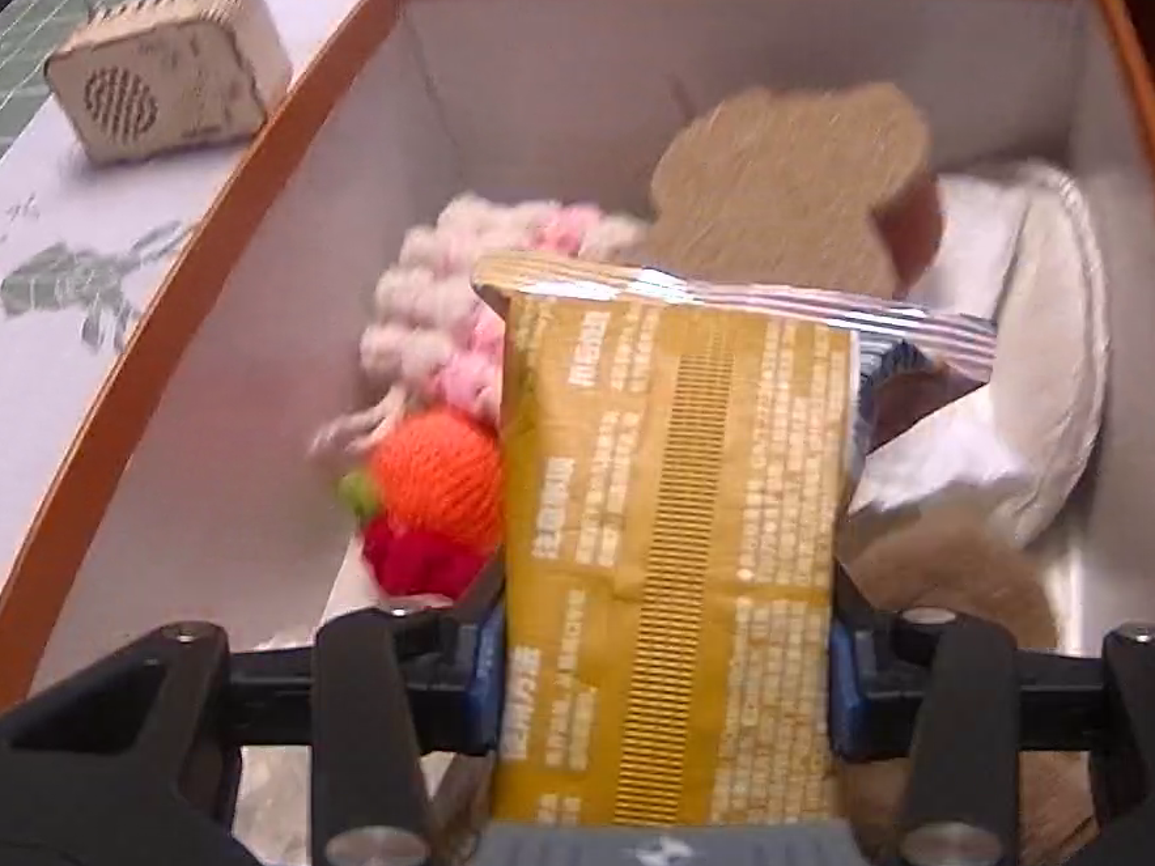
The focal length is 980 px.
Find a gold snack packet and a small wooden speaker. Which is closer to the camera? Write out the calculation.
Gold snack packet: at (669, 504), depth ≈ 11.2 cm
Small wooden speaker: at (168, 84), depth ≈ 39.8 cm
Depths: 11.2 < 39.8
Closer: gold snack packet
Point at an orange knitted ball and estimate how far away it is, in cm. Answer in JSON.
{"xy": [440, 461], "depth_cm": 24.6}
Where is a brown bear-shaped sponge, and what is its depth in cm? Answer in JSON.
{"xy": [788, 189], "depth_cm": 23.4}
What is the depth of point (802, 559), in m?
0.109
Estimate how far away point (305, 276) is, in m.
0.247
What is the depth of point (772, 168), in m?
0.242
